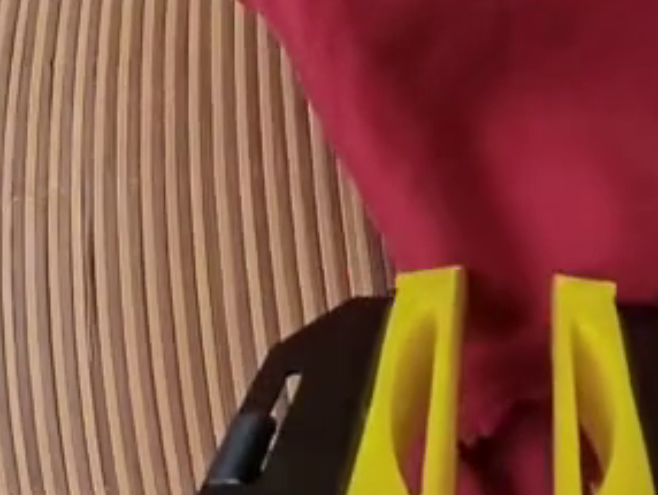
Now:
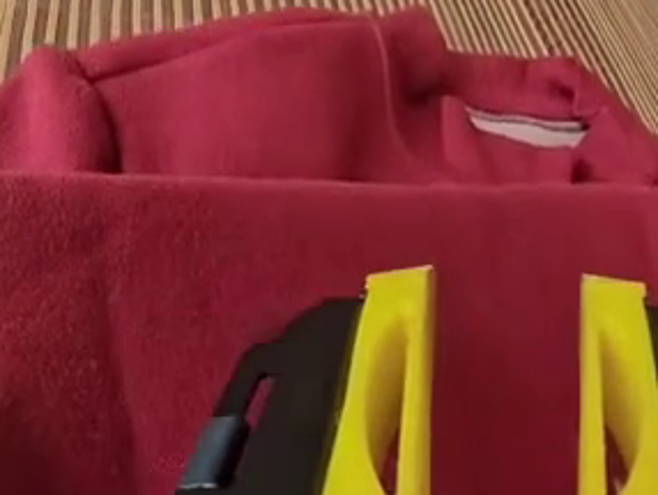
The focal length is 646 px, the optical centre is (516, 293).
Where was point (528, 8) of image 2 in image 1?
out of view
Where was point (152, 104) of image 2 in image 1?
out of view
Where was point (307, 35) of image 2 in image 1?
out of view
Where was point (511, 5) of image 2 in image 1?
out of view
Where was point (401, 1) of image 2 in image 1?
out of view
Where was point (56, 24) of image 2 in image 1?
out of view
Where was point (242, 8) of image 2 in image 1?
out of view
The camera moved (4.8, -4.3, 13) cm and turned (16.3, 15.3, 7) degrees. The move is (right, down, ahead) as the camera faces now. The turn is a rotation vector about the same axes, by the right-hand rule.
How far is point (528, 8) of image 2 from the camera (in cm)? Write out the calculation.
In image 1: out of view, so can't triangulate
Estimated depth: about 57.3 cm
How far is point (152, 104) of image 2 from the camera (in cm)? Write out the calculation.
In image 1: out of view, so can't triangulate
Estimated depth: about 27.7 cm
